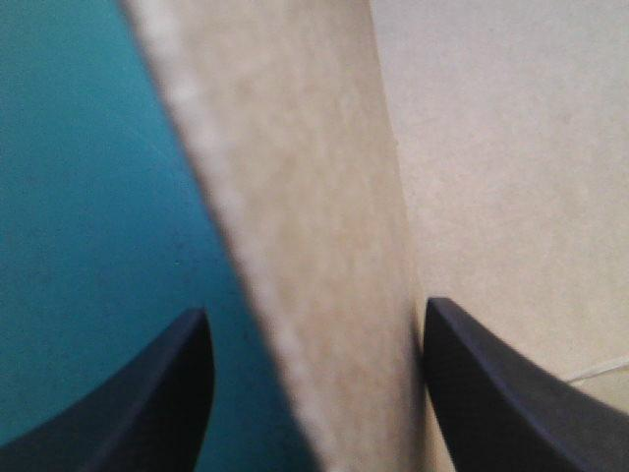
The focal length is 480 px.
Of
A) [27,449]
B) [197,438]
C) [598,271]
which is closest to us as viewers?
[27,449]

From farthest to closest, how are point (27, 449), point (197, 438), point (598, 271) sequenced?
point (598, 271)
point (197, 438)
point (27, 449)

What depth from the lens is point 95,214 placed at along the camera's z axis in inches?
10.31

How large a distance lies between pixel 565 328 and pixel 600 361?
2.3 centimetres

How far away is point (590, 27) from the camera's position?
0.26 metres

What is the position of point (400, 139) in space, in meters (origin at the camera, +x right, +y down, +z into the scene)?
(0.047, -0.038, 0.255)

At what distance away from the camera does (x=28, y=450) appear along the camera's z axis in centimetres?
6.6

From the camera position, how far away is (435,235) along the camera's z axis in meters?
0.26

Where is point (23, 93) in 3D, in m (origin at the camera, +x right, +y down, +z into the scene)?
(-0.155, -0.064, 0.266)

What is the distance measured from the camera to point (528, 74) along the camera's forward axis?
10.02 inches

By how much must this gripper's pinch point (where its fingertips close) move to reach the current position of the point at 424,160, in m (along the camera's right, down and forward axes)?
(0.058, -0.058, 0.135)

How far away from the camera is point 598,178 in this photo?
0.25 meters

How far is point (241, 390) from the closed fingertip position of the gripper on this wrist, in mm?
156

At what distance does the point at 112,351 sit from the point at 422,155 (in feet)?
0.63

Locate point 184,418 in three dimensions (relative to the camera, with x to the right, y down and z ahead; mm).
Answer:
(-25, 41, 98)

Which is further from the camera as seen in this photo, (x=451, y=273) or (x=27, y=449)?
(x=451, y=273)

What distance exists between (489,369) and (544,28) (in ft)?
0.75

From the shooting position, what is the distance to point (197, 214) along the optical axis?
0.859 feet

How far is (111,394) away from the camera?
81 mm

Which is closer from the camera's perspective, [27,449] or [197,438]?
[27,449]

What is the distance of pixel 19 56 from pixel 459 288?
26.7cm

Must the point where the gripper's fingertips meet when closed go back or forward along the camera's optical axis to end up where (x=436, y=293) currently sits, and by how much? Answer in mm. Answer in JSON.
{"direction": "forward", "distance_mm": 133}

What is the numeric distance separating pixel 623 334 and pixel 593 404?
0.697ft

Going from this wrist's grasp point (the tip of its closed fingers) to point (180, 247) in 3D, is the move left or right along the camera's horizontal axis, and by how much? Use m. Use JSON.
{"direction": "left", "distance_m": 0.071}

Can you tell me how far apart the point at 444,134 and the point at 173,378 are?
0.663ft

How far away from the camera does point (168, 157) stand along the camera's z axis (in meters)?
0.26
